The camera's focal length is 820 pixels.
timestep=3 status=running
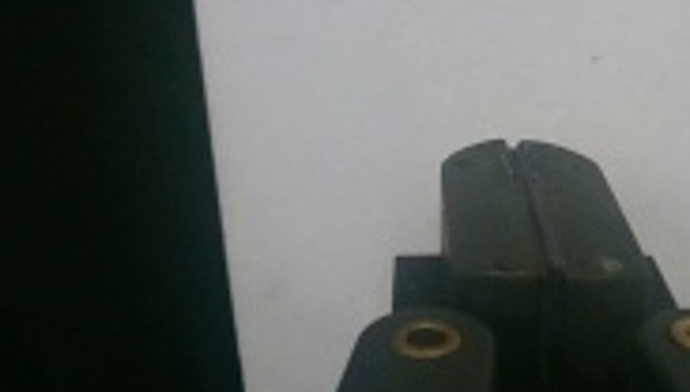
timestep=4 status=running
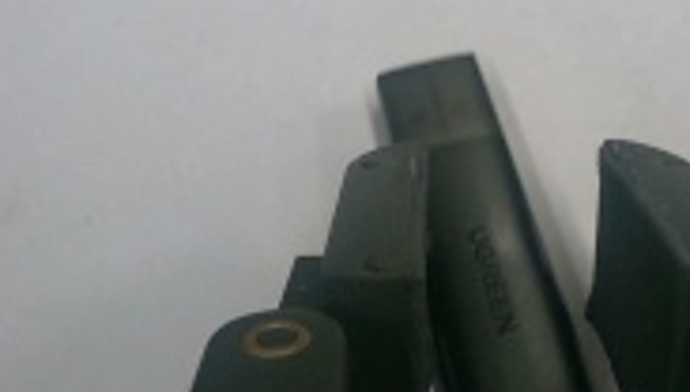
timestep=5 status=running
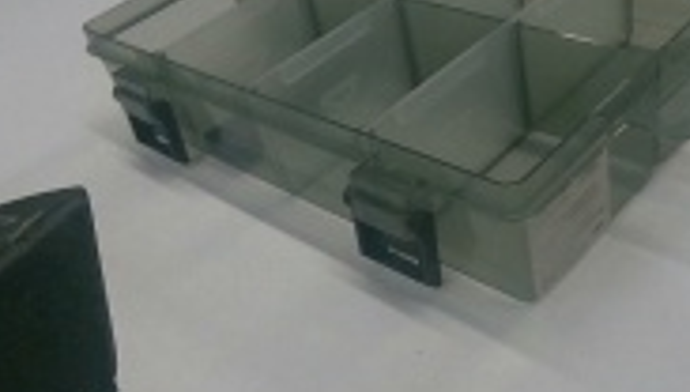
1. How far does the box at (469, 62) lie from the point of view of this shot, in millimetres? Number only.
231
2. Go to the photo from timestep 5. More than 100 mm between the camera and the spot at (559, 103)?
Yes
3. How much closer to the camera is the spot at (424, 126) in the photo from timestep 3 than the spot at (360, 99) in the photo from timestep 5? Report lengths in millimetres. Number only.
131
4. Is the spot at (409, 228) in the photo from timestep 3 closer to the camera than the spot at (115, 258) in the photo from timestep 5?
Yes
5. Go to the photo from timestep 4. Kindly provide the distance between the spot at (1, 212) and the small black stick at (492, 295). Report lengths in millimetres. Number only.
80
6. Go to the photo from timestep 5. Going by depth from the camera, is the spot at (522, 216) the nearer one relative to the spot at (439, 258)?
Yes
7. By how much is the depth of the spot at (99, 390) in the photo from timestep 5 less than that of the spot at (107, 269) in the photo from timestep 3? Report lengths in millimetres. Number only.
75
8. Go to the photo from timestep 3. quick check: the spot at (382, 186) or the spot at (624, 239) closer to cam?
spot at (624, 239)
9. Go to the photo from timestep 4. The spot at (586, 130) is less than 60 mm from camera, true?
No
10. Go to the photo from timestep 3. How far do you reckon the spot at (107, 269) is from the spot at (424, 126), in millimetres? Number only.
69
